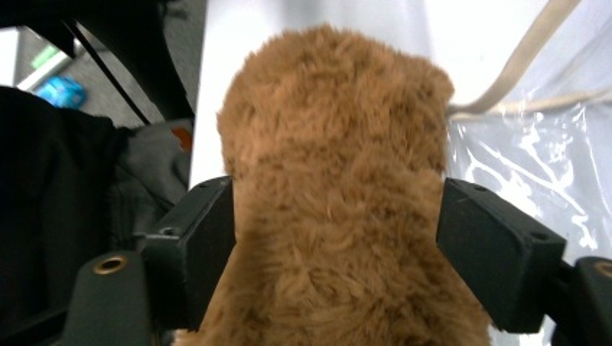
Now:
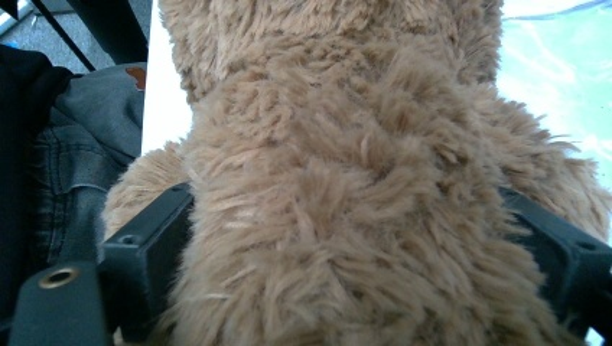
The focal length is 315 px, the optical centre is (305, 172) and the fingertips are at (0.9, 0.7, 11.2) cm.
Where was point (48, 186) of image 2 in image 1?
[114, 234]
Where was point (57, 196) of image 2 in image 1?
[119, 242]
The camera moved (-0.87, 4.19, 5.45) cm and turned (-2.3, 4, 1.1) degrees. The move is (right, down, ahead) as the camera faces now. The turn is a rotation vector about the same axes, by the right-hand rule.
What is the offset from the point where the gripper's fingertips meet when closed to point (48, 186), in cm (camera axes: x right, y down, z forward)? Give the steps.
Same point in image 1: (114, 234)
Lens distortion: small
Without the rotation = (114, 234) rotated by (2.3, -4, -1.1) degrees = (85, 228)
Parallax in y = 228 - 186 = 42 px
Pixels from centre = 228 - 172 = 56 px
Depth = (focal length × move down - pixels from centre × move ahead) / parallax = (315 × 4.19 - 56 × 5.45) / 42 = (1319.85 - 305.2) / 42 = 1014.65 / 42 = 24.2 cm
Right of the camera ≈ -20.0 cm
Down from the camera ≈ 1.1 cm
From the fingertips = (right, down, depth) - fingertips = (-20.0, 1.1, 24.2) - (0.9, 0.7, 11.2) = (-20.9, 0.4, 13.0) cm
Between the fingers? no
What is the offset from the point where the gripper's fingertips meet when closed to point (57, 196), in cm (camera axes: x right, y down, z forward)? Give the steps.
Same point in image 1: (119, 242)
Lens distortion: small
Without the rotation = (119, 242) rotated by (2.3, -4, -1.1) degrees = (91, 236)
Parallax in y = 236 - 196 = 40 px
Pixels from centre = 236 - 172 = 64 px
Depth = (focal length × move down - pixels from centre × move ahead) / parallax = (315 × 4.19 - 64 × 5.45) / 40 = (1319.85 - 348.8) / 40 = 971.05 / 40 = 24.3 cm
Right of the camera ≈ -19.4 cm
Down from the camera ≈ 1.9 cm
From the fingertips = (right, down, depth) - fingertips = (-19.4, 1.9, 24.3) - (0.9, 0.7, 11.2) = (-20.3, 1.2, 13.1) cm
Between the fingers? no
